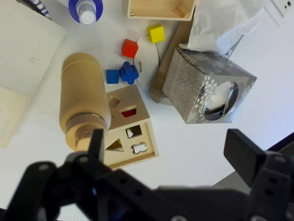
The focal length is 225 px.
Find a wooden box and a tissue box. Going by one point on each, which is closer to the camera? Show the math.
Wooden box: pixel (127, 120), depth ≈ 49.2 cm
Tissue box: pixel (211, 89), depth ≈ 42.6 cm
Compare the depths: 42.6 < 49.2
Closer: tissue box
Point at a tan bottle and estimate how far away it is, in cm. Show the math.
Pixel: (83, 89)
Edge pixels: (60, 101), (108, 101)
Span in pixels = 108 - 60 = 48 px
Actual span ≈ 8.7 cm
Depth = focal length * actual span / span in pixels = 225 * 8.7 / 48 = 40.8 cm
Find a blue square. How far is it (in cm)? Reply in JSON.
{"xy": [112, 76], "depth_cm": 54.1}
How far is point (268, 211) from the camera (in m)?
0.073
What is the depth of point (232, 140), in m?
0.148
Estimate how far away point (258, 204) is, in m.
0.076
